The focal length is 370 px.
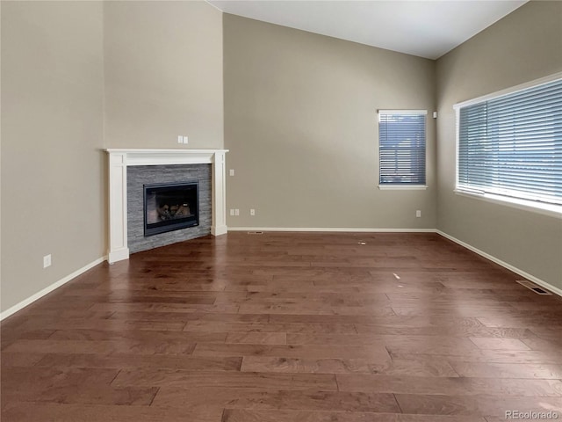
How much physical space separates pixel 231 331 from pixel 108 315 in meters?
1.11

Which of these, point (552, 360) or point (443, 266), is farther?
point (443, 266)

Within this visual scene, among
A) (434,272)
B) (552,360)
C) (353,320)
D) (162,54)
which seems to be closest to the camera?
(552,360)

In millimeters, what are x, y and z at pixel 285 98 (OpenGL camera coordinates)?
(87, 2028, -6609)

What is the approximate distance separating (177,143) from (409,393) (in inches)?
189

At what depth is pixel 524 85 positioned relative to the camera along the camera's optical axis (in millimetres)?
3996

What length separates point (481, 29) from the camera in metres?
4.89

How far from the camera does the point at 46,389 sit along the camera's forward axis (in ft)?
6.76

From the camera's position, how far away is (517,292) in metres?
3.57

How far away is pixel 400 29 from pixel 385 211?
118 inches

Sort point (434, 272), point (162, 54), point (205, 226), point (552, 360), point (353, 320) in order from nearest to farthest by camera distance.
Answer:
1. point (552, 360)
2. point (353, 320)
3. point (434, 272)
4. point (162, 54)
5. point (205, 226)

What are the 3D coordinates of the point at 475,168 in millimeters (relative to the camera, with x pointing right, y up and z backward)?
(2783, 609, -5262)

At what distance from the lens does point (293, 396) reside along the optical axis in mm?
1984

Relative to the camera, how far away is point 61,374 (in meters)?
2.20

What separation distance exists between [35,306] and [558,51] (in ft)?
17.6

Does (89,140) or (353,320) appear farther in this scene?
(89,140)

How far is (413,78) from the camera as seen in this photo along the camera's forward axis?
6.54m

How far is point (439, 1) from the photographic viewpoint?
432 centimetres

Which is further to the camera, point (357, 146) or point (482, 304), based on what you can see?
point (357, 146)

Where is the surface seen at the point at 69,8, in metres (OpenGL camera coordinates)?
(-2.24, 2.15, -3.90)

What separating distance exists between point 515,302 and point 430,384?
5.79 ft

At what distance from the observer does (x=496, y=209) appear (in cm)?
461

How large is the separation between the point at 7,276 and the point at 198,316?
1622 millimetres
